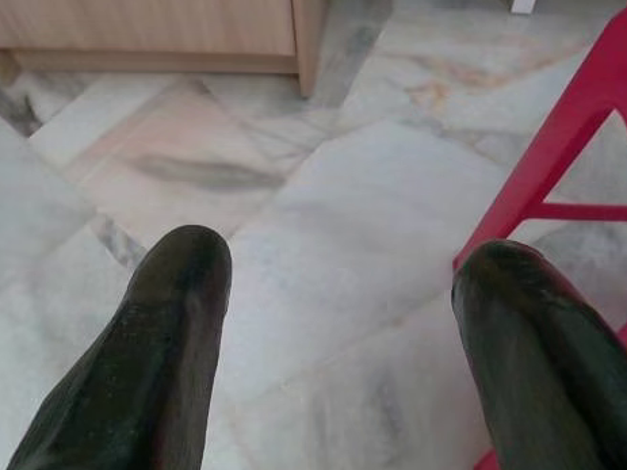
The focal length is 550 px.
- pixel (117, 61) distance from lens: 94.7 cm
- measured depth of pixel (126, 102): 96.7 cm
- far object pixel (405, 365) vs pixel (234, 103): pixel (234, 103)
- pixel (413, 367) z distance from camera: 68.1 cm
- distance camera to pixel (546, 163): 51.2 cm
